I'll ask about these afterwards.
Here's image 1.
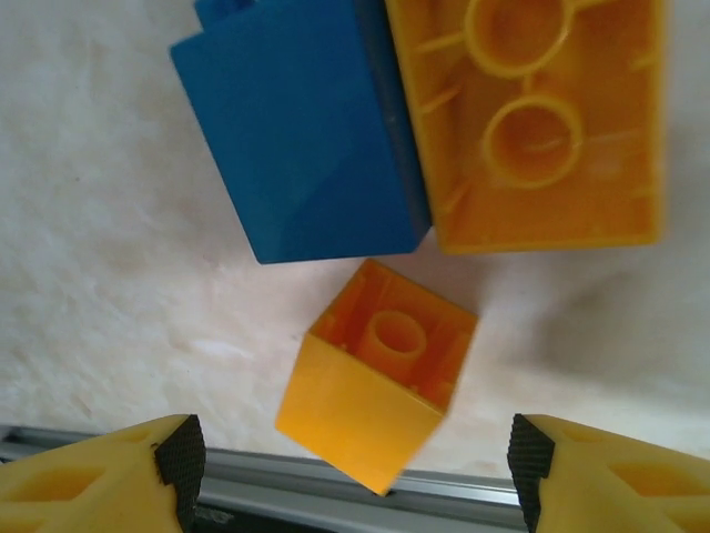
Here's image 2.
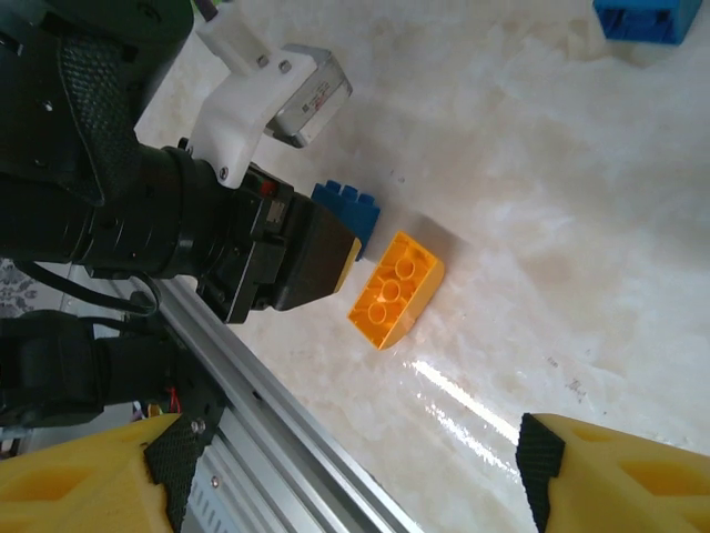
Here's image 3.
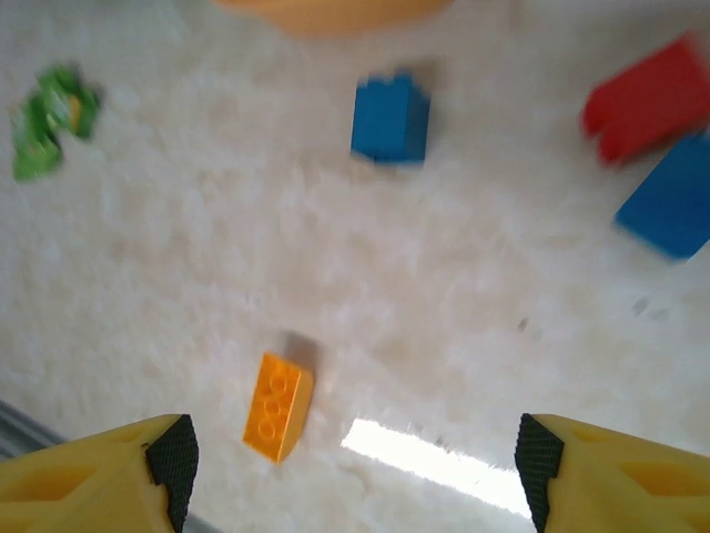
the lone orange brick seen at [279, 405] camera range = 0.273 metres
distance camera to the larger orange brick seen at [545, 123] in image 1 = 0.063 metres
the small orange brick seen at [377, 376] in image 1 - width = 0.031 metres
